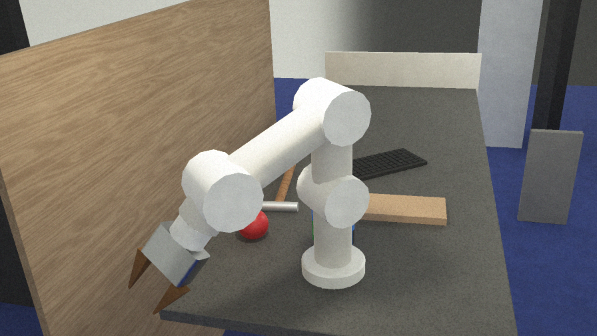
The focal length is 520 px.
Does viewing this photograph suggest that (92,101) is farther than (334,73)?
No

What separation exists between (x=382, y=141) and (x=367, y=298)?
2.875 ft

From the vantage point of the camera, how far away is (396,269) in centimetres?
115.0

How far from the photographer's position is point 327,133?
946mm

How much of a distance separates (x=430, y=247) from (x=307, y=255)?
11.71 inches

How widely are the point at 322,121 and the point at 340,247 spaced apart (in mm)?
294

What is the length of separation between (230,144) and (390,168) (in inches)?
30.65

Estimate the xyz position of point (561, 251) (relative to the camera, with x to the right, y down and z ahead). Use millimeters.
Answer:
(1327, 422, 2642)

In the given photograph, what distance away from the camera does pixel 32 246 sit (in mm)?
1095

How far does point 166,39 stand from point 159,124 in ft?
0.849

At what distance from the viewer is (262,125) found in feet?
8.226

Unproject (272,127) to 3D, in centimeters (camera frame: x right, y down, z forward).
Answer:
(-4.7, -7.3, 93.9)

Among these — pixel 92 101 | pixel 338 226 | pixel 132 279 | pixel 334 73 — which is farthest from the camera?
pixel 334 73

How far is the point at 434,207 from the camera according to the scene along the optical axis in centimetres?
135.3

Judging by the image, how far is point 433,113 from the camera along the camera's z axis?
2.095 m

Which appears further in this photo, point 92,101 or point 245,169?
point 92,101

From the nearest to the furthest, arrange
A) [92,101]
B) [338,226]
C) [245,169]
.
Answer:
[245,169] < [338,226] < [92,101]

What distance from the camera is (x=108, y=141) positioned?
1327 millimetres

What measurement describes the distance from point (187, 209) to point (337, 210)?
30.0 centimetres

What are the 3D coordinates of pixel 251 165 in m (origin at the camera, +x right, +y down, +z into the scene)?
(-0.079, -0.005, 0.882)

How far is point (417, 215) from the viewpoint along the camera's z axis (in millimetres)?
1322

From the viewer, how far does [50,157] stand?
1129 millimetres
